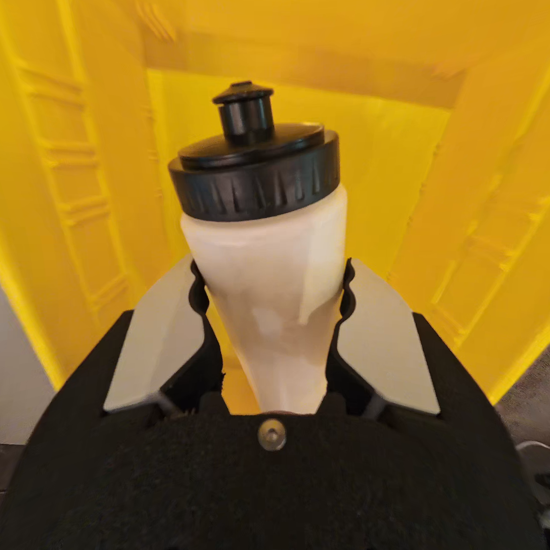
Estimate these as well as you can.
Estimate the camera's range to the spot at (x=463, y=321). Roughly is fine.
13 centimeters.
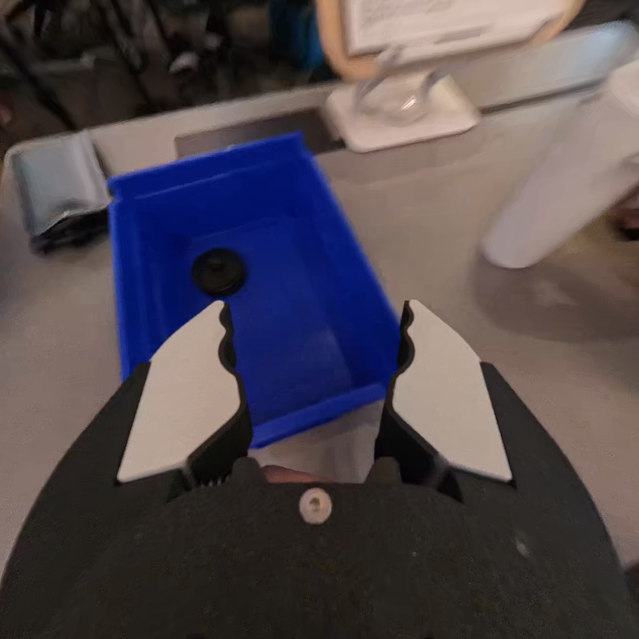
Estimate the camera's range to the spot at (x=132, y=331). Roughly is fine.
22 centimeters.
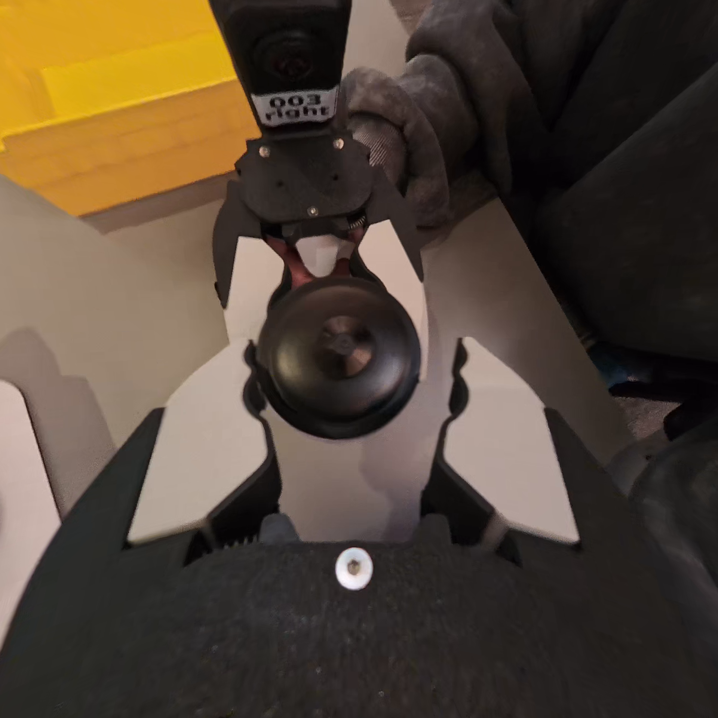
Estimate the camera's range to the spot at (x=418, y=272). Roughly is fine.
17 centimeters.
